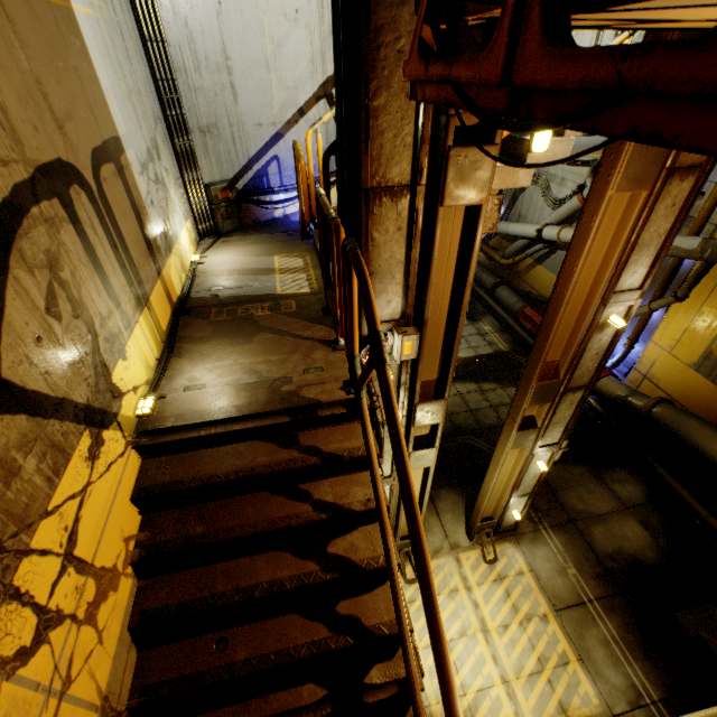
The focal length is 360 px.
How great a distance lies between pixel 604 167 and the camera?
3.47 metres

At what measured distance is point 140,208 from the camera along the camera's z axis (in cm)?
379

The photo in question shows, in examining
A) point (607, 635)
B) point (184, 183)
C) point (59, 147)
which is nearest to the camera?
point (59, 147)

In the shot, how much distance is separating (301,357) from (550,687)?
7.28 m

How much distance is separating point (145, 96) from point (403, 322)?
14.1 feet

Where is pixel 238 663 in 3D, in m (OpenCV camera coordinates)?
(-0.84, 2.14, 2.51)

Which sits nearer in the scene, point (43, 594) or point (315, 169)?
point (43, 594)

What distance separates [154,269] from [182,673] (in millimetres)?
3621

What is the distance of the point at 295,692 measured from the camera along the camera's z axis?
2.57 meters

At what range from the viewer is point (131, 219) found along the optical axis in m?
3.53

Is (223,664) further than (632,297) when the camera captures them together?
No

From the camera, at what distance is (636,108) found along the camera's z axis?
916 mm

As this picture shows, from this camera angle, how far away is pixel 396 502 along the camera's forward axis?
6441 mm

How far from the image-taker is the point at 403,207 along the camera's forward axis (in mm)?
3219

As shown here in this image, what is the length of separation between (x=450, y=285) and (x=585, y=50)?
299cm

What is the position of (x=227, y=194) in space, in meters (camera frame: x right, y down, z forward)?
(-2.23, -2.80, 6.12)

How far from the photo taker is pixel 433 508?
8680mm

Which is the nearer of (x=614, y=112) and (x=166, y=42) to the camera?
(x=614, y=112)

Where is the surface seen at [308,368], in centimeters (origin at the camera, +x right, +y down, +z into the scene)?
(-49, 9, 352)

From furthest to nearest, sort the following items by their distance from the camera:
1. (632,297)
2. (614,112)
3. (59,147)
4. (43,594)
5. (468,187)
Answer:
(632,297) → (468,187) → (59,147) → (43,594) → (614,112)

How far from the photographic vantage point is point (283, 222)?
6.93 meters

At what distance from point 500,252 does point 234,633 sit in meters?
16.9

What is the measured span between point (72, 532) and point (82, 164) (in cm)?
264
